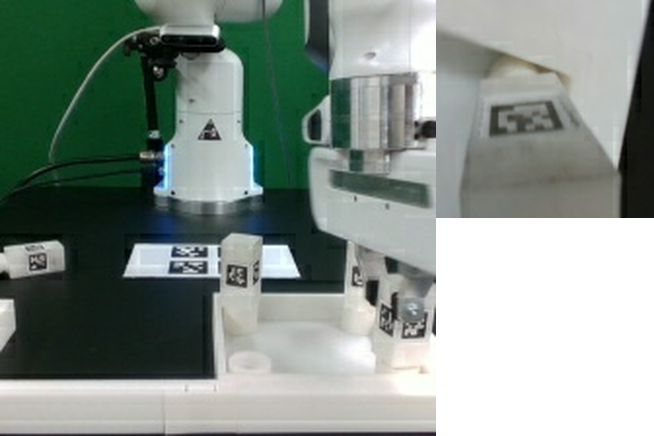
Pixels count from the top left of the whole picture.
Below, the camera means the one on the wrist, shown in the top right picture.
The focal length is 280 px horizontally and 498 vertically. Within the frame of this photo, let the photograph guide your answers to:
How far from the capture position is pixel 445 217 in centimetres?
15.0

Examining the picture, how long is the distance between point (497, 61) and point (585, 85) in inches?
1.73

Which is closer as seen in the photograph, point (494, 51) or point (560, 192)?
point (560, 192)

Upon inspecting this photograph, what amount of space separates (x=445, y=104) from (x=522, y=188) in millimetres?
93

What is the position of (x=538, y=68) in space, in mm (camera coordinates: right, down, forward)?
(-3, -10, 121)

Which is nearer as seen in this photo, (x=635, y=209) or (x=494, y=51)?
(x=494, y=51)

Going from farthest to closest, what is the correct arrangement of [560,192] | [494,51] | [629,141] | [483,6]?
[629,141] > [494,51] > [483,6] > [560,192]

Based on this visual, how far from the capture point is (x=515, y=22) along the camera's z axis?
0.114m

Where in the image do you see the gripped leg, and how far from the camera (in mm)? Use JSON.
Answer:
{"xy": [531, 208], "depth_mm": 62}

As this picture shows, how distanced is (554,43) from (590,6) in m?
0.017

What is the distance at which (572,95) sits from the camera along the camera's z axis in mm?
125

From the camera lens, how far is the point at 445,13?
108mm

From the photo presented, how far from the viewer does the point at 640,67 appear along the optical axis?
0.526ft

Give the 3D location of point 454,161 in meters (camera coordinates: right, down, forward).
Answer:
(-0.048, 0.016, 0.146)

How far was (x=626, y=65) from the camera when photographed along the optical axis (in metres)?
0.127

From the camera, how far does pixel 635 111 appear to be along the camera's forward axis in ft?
0.539

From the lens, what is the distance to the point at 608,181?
0.211ft

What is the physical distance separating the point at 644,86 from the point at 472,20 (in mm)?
99
